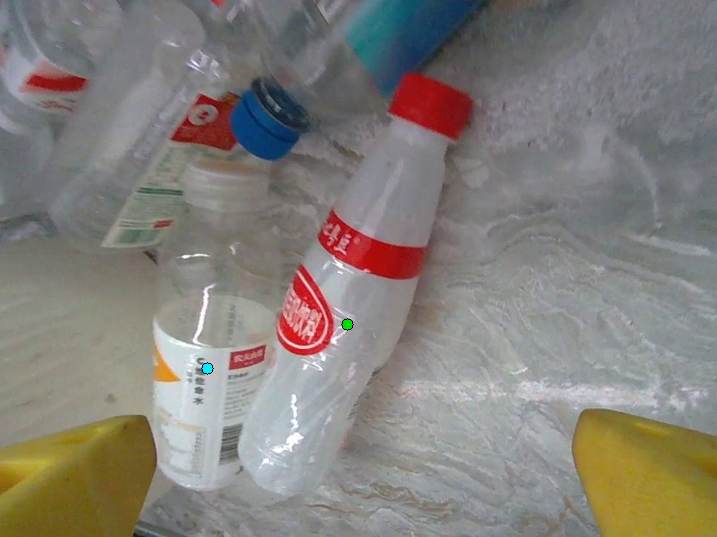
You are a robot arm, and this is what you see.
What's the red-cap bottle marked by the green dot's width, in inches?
2in

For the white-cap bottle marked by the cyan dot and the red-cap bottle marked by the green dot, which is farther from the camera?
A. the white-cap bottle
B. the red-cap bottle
A

